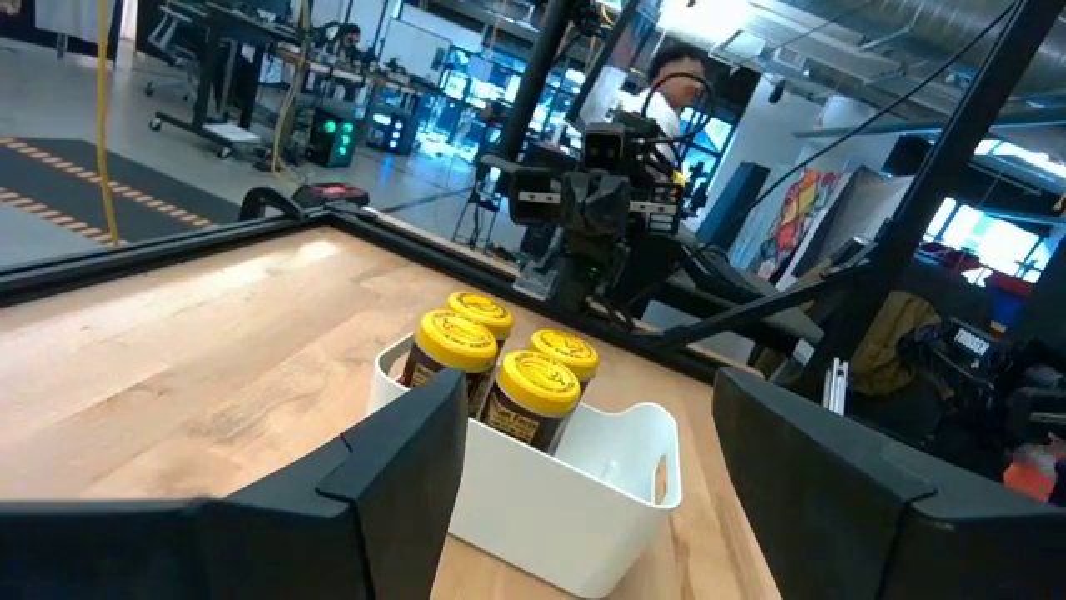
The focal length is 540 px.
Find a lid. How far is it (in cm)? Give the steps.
Pixel: (535, 377)
Edge pixels: (501, 364), (577, 402)
Size in the image = √((577 - 501)² + (402 - 364)²) = 85 px
Physical size ≈ 4.7 cm
Depth = focal length × physical size / size in the image = 540 × 4.7 / 85 = 29.9 cm
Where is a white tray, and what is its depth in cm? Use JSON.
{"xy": [560, 514], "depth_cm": 29.9}
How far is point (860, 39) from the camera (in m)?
4.55
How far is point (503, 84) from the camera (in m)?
4.62
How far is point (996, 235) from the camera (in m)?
4.28
